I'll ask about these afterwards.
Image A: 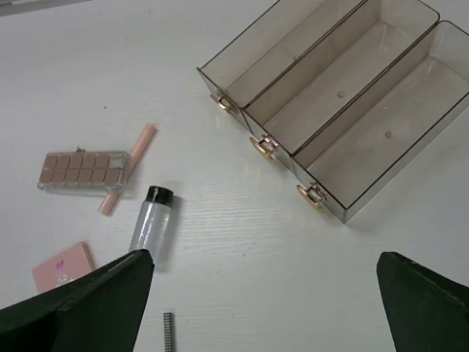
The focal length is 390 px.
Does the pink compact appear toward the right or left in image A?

left

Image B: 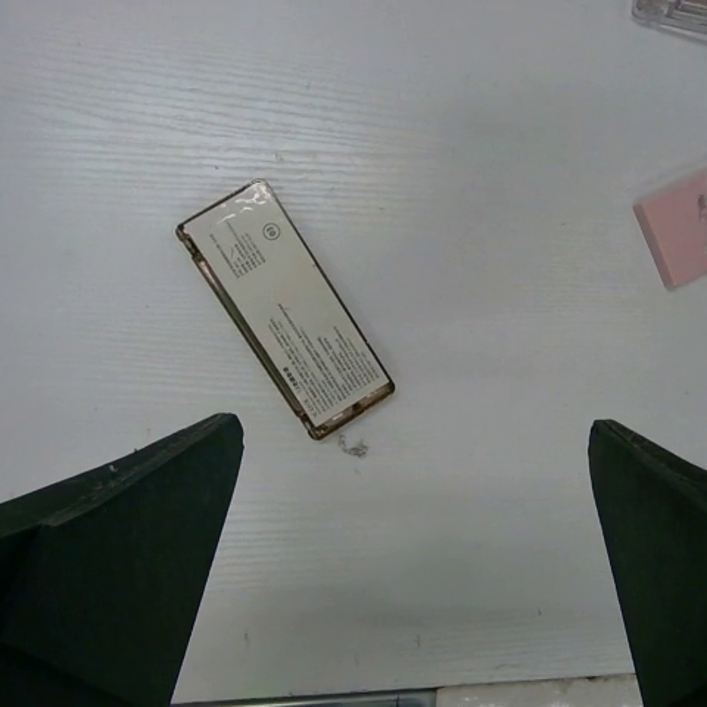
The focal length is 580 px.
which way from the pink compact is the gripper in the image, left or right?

left

